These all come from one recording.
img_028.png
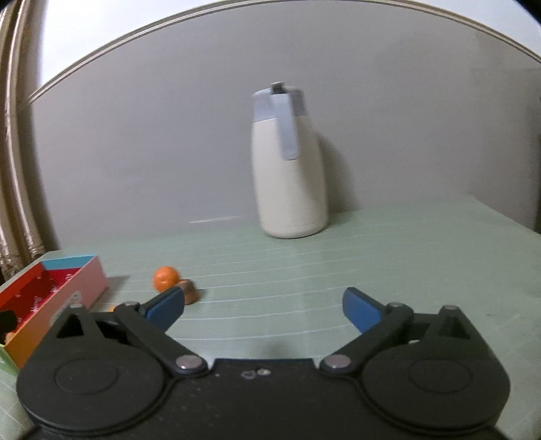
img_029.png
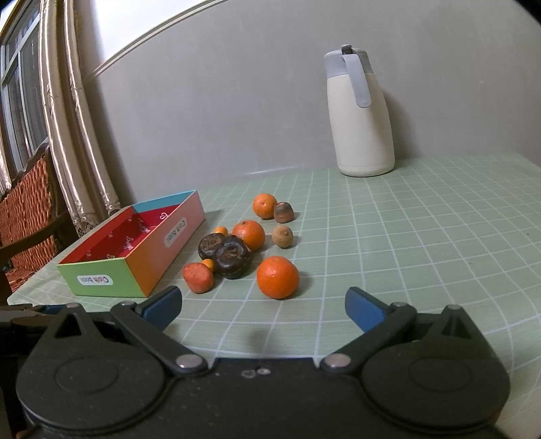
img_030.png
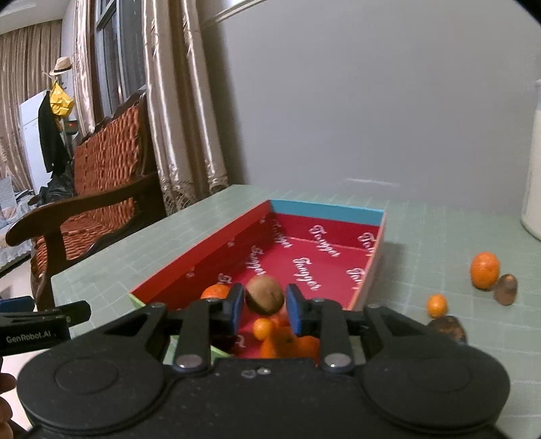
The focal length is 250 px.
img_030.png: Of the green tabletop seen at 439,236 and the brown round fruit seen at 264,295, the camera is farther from the green tabletop.
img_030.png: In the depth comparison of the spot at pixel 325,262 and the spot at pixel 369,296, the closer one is the spot at pixel 369,296.
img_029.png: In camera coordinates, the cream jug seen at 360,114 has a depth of 420 millimeters.
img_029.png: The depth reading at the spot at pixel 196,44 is 549 millimeters.
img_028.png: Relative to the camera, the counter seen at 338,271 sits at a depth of 326 millimeters.
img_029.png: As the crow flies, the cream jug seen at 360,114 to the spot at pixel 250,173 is 353 millimeters.
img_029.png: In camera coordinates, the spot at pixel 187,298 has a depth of 262 millimeters.
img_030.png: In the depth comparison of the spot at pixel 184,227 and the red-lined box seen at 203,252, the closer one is the red-lined box seen at 203,252.
